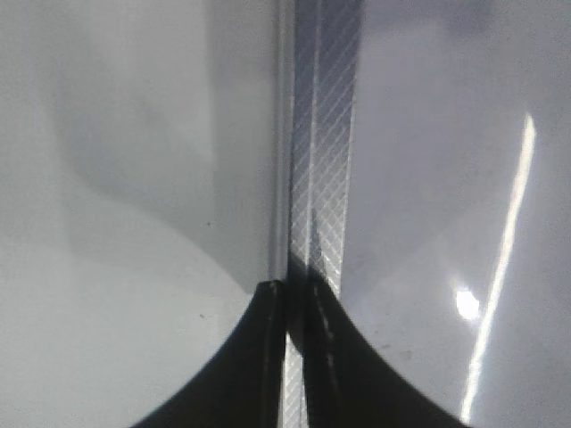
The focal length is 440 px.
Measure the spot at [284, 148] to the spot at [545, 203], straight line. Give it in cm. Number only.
8.4
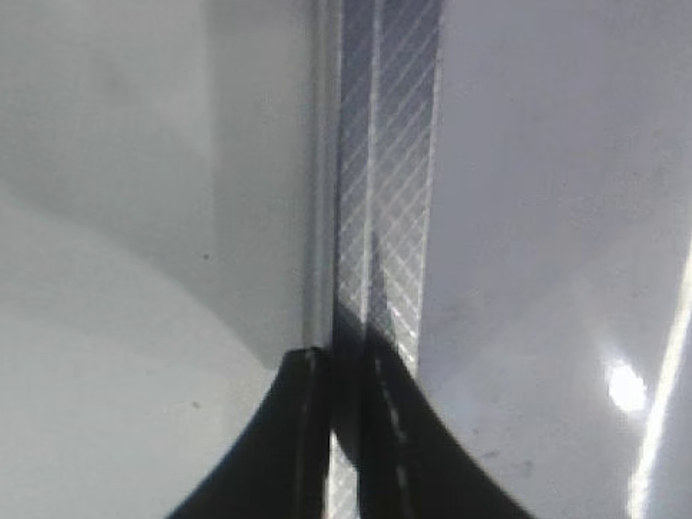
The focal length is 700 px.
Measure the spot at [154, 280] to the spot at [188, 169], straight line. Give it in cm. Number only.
2.0
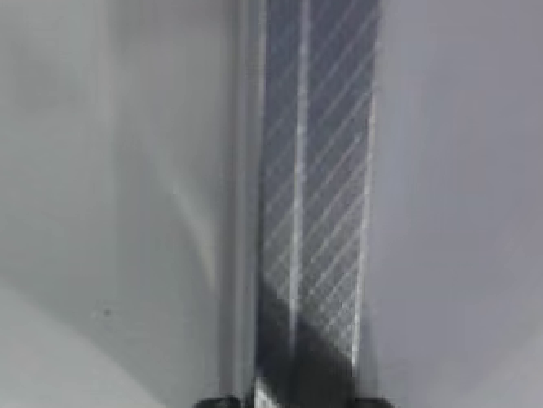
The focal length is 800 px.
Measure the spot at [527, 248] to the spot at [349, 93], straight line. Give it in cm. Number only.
4.3
